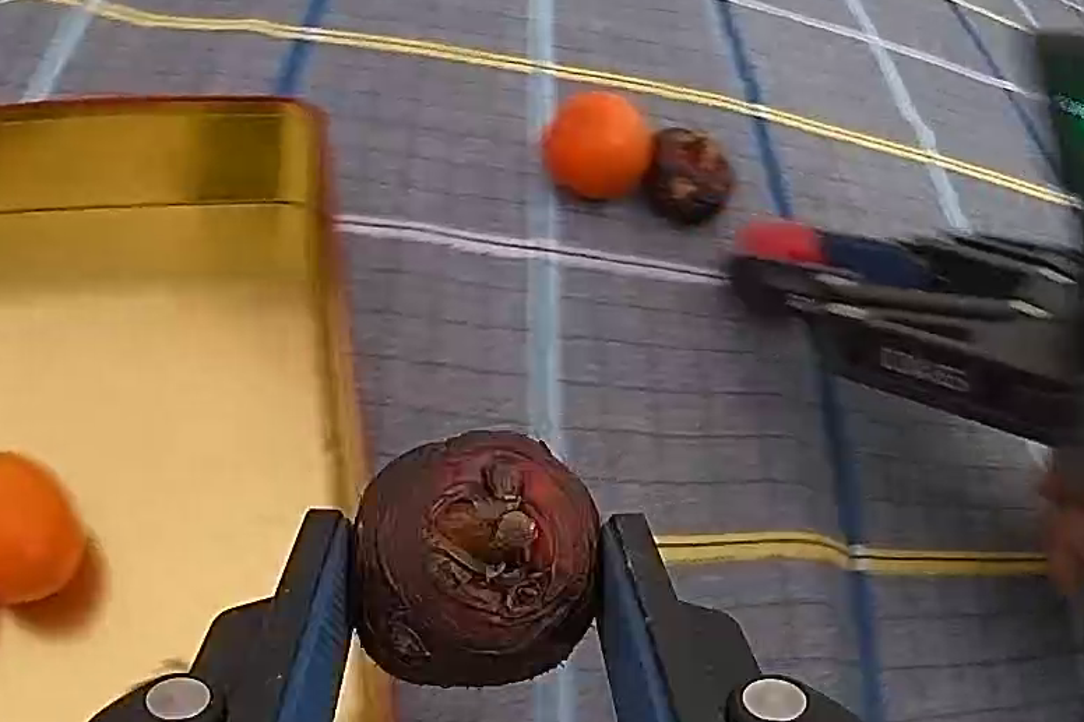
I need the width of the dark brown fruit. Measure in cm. 3.1
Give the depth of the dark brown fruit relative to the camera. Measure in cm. 10.0
